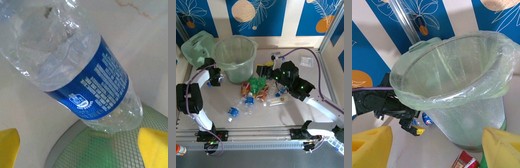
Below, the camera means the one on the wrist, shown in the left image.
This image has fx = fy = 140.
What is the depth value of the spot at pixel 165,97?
About 254 millimetres.
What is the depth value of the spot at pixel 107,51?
About 87 millimetres.
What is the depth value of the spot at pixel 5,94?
About 117 millimetres.
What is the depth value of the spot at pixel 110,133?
About 143 millimetres.
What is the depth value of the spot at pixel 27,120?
About 140 millimetres.
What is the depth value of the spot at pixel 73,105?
About 90 millimetres.
